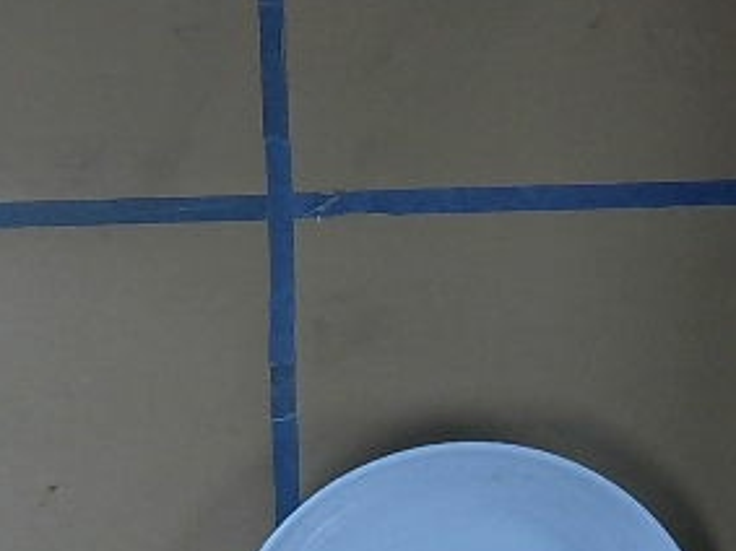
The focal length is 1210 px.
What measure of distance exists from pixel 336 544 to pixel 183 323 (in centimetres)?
10.8

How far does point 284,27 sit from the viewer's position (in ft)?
1.548

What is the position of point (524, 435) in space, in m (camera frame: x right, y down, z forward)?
(0.063, 0.065, 0.495)

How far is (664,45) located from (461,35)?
0.080 meters

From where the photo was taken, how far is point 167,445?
1.584ft

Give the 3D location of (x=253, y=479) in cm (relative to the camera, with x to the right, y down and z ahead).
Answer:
(-4.7, 8.3, 48.7)

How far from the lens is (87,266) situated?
0.473 meters

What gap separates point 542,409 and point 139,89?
8.09 inches

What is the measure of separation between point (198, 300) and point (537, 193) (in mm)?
141

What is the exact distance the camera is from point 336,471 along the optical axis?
49.0 centimetres

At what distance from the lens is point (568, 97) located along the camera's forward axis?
0.483 m

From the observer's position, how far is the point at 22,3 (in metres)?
0.463

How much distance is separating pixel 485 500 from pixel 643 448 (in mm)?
69

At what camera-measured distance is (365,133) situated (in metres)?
0.478

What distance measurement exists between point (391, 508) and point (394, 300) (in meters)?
0.083

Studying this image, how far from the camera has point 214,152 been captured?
474 millimetres

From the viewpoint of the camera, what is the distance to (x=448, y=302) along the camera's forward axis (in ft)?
1.598

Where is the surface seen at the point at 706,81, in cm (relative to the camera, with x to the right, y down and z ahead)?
(13.3, -7.6, 48.7)
